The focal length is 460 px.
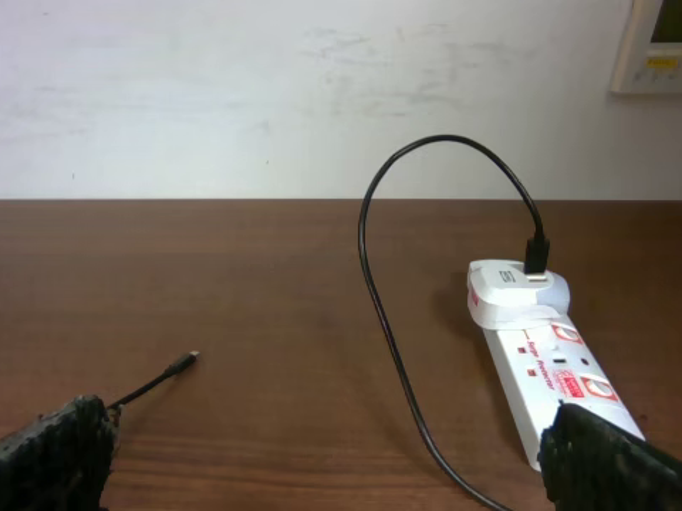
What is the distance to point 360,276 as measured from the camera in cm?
46.2

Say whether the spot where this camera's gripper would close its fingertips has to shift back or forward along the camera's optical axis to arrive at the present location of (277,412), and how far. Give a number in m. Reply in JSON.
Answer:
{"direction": "forward", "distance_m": 0.218}

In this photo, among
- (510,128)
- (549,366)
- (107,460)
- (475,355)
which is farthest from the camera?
(510,128)

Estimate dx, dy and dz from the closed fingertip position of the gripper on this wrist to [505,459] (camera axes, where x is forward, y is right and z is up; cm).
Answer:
(18.9, 10.2, -9.1)

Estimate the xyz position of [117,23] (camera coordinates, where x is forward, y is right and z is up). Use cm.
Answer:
(51.8, -25.6, 26.6)

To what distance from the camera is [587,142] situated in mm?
580

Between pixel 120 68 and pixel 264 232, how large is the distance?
26.2 cm

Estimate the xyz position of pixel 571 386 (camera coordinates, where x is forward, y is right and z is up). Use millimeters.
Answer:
(297, 148, -84)

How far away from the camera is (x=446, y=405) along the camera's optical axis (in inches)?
12.63

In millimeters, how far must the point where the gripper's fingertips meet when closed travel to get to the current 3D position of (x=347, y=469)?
205

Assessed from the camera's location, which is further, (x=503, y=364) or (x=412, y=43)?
(x=412, y=43)

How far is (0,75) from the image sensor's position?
1.793 ft

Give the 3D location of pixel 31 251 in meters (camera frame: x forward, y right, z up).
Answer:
(0.503, -0.344, 0.004)

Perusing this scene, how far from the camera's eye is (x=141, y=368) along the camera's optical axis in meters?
0.35

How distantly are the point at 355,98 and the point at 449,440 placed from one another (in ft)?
1.34

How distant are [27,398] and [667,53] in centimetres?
69.5

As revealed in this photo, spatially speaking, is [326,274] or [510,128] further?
[510,128]

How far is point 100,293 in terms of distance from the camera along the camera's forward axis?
43.5cm

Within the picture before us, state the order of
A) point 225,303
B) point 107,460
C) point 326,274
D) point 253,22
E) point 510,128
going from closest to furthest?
point 107,460, point 225,303, point 326,274, point 253,22, point 510,128

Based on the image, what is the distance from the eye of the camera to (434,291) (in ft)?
1.44

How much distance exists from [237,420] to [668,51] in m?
0.58

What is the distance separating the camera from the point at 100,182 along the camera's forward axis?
61.7 cm

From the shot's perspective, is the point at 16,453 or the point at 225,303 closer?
the point at 16,453

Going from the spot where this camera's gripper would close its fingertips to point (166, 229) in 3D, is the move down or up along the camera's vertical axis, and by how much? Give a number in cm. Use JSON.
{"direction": "up", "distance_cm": 6.6}

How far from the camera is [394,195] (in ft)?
2.06

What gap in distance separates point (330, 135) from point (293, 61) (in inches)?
3.84

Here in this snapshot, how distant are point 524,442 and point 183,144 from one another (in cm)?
50.9
